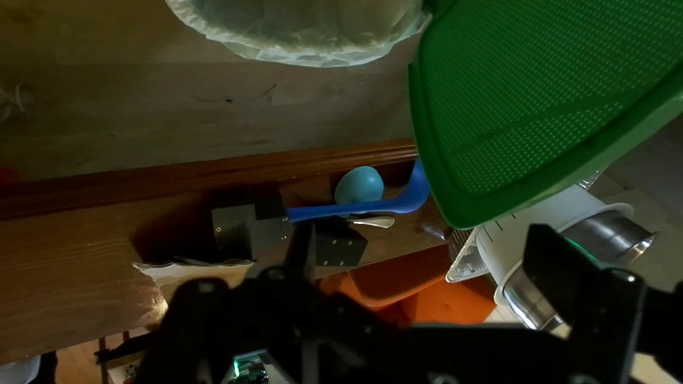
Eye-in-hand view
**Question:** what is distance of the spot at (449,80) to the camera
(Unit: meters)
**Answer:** 0.285 m or so.

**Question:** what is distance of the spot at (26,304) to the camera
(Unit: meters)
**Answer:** 0.451 m or so.

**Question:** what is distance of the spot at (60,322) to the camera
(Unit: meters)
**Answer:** 0.494 m or so.

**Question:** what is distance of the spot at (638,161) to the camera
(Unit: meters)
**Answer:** 1.067 m or so.

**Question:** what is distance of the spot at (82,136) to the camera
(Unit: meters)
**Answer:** 0.504 m or so.

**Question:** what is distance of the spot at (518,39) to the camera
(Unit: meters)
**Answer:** 0.242 m or so.

